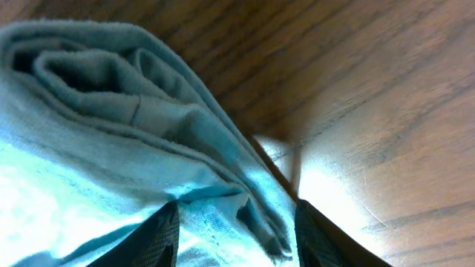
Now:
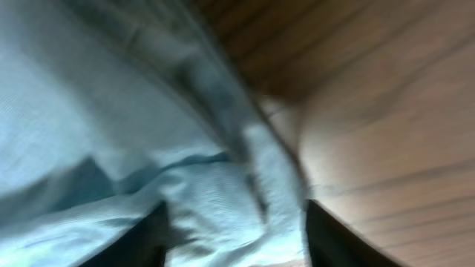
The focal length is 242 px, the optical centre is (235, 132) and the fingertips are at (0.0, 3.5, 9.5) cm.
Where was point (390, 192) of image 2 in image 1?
[400, 231]
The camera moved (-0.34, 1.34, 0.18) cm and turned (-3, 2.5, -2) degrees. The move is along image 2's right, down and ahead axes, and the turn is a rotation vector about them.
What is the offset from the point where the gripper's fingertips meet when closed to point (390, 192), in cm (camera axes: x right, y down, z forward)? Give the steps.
Same point in image 1: (400, 231)
Lens distortion: small
With the camera's turn undone = (400, 231) rotated by (3, -2.5, 2) degrees = (379, 219)
Disparity in y = 219 - 192 = 27 px
Pixels from centre = 219 - 132 = 87 px
Depth = (focal length * move down - pixels from centre * move ahead) / disparity = (242 * 1.34 - 87 * 0.18) / 27 = (324.28 - 15.66) / 27 = 308.62 / 27 = 11.4 cm
Right of the camera = (x - centre x) * depth / focal length = (390 - 235) * 11.4 / 242 = 7.3 cm
Down from the camera = (y - centre y) * depth / focal length = (192 - 132) * 11.4 / 242 = 2.8 cm
From the fingertips = (right, down, depth) - fingertips = (7.3, 2.8, 11.4) - (0.0, 3.5, 9.5) = (7.3, -0.7, 1.9) cm
Between the fingers? no
